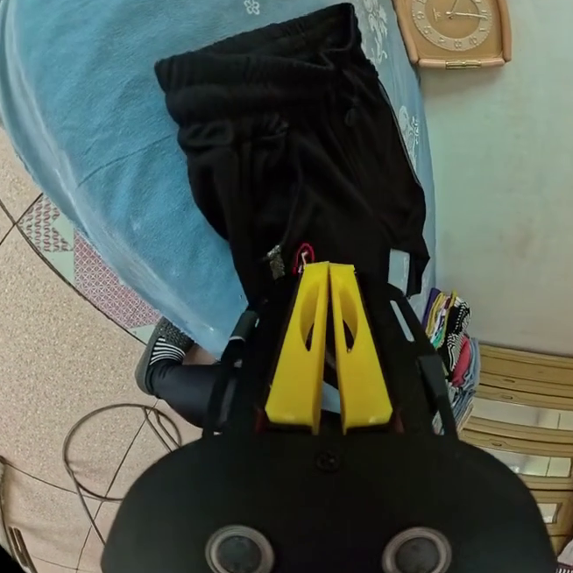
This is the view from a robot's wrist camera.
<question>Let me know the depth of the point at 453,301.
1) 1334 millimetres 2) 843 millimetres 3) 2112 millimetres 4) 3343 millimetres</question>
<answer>1)</answer>
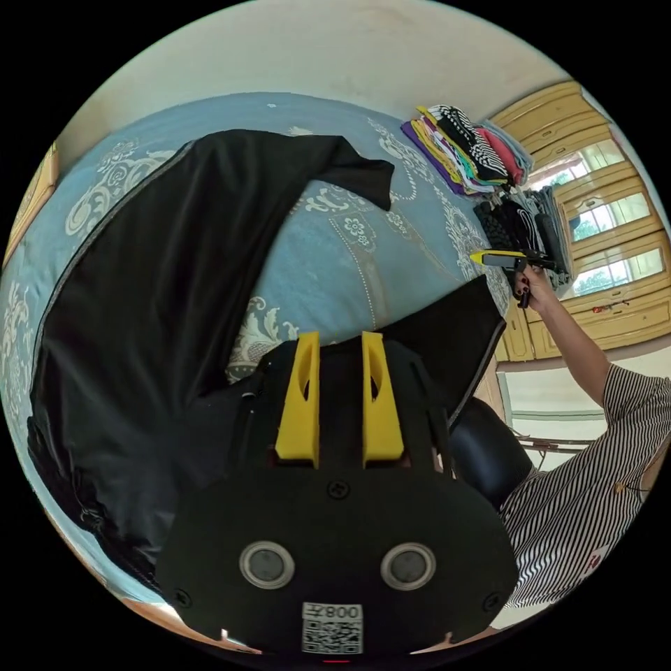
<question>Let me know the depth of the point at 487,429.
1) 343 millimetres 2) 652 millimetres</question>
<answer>1)</answer>
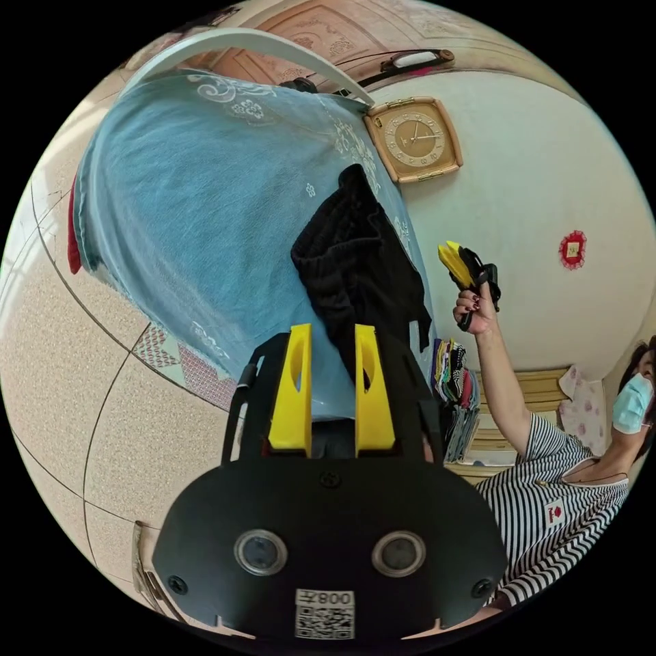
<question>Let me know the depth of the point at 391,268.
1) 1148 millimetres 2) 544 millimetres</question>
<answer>2)</answer>
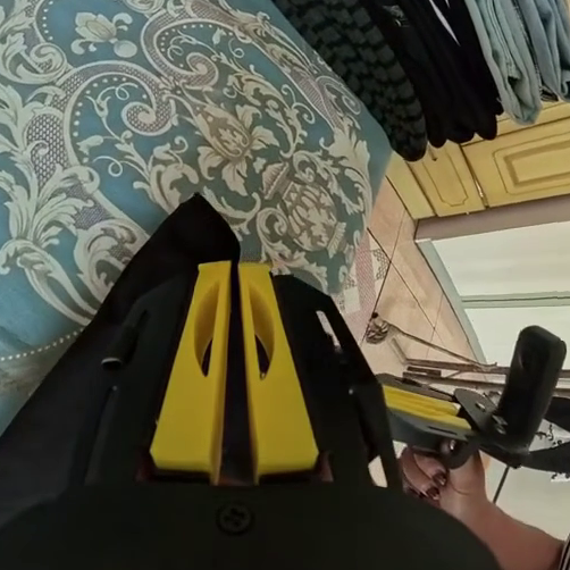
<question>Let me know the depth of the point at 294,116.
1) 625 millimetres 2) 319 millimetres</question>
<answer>2)</answer>
